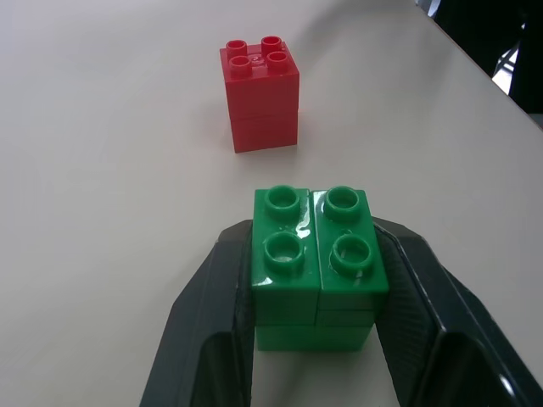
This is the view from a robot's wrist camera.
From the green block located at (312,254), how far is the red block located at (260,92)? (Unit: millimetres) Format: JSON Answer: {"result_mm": 94}
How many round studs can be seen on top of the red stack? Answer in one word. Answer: Four
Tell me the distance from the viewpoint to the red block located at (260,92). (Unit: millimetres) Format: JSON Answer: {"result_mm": 148}
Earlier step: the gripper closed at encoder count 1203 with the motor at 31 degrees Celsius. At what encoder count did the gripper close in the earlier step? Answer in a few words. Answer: Encoder count 1203
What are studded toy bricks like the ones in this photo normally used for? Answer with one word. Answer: Building
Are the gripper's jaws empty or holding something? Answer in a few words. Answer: Holding something
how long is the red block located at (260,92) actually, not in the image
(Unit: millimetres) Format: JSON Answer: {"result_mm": 50}
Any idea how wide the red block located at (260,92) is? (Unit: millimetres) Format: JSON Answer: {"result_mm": 32}
